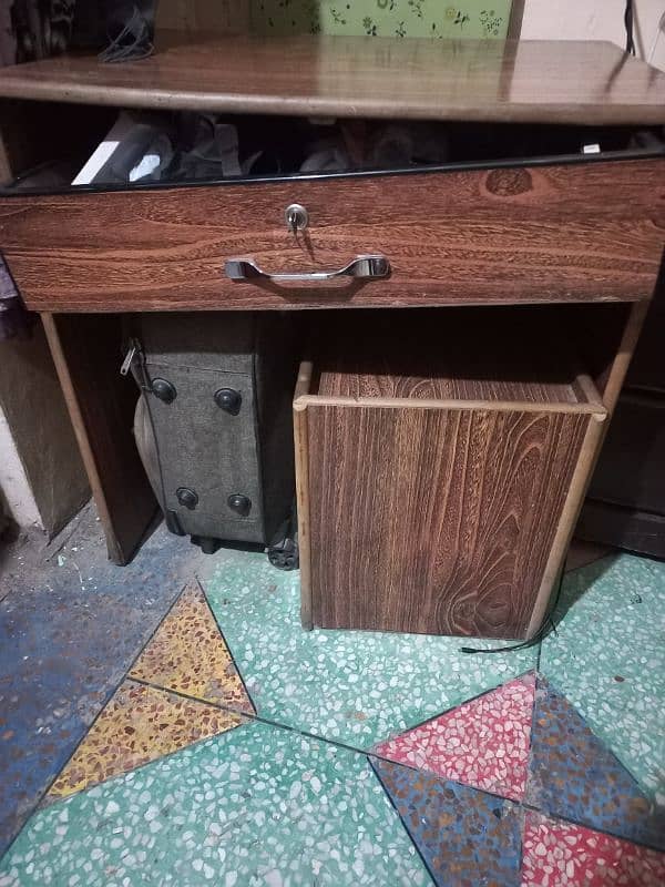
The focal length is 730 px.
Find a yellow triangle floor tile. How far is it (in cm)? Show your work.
Position in the image: (137, 735)
Edges: (49, 791), (239, 715)
Apparent size = √((239 − 49)² + (791 − 715)²) = 205 px
Physical size ≈ 21.0 cm
Depth = focal length × physical size / apparent size = 730 × 21.0 / 205 = 74.8 cm
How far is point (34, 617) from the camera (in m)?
0.860
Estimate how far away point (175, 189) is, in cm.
60.9
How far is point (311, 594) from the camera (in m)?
0.823
